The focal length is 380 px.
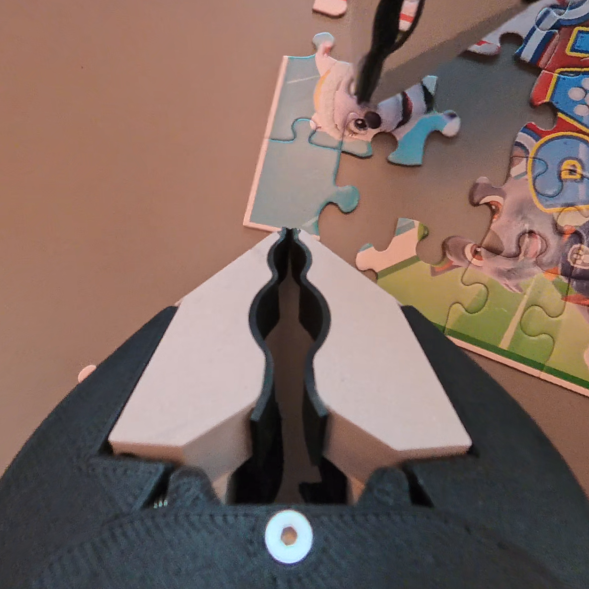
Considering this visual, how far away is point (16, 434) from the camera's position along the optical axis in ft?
0.513

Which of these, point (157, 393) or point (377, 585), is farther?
point (157, 393)

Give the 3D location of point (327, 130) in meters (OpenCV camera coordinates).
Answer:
(0.014, -0.069, 0.155)

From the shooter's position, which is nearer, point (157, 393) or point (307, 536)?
point (307, 536)

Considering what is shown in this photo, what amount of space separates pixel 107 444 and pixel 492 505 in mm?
61

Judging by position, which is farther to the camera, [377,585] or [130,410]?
[130,410]

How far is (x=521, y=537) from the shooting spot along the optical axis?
0.179ft

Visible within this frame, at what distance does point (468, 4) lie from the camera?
100 mm

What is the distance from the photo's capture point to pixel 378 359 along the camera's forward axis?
8.1 cm

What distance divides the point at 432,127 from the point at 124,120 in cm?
13.2

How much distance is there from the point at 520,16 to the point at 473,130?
0.054 metres

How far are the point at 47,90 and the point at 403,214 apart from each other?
16.9 centimetres

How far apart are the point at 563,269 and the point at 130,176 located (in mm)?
179

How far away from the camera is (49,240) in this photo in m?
0.162

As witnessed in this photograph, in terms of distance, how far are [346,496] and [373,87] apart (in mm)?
153

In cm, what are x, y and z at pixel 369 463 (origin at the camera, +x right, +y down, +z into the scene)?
(1.3, 2.9, 6.8)

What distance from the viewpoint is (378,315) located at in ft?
0.302

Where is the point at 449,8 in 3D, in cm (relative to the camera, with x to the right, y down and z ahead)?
(4.4, -8.1, 10.3)

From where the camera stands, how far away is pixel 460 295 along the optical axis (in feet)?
0.479

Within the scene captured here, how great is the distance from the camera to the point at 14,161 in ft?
0.545

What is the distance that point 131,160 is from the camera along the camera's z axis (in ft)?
0.530
